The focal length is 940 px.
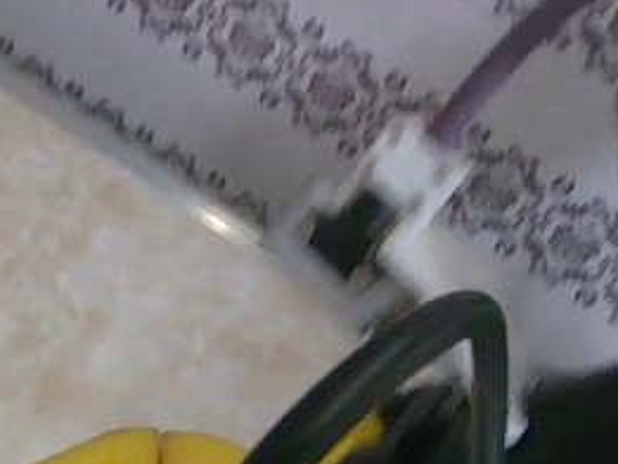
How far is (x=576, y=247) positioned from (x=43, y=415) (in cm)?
35.5

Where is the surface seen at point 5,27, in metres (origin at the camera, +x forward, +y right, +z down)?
(0.624, -0.212, -0.143)

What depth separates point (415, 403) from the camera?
0.25 metres

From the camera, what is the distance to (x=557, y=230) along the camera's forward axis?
0.61 meters

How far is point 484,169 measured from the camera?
1.969ft

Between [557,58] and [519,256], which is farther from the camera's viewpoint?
[519,256]

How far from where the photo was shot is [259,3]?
1.879ft

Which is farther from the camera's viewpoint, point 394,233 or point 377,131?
point 377,131

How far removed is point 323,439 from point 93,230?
0.46 meters

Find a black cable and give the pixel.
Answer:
[282,434]

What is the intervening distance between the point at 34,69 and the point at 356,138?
0.760ft

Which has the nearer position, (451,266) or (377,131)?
(451,266)

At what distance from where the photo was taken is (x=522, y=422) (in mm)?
235

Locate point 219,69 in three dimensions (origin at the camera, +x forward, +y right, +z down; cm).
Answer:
(60.5, -5.9, -10.6)

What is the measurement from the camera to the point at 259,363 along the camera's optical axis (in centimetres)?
50.6

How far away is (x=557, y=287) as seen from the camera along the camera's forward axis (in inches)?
24.97

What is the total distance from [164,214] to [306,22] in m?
0.15

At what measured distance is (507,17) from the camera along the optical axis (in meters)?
0.55
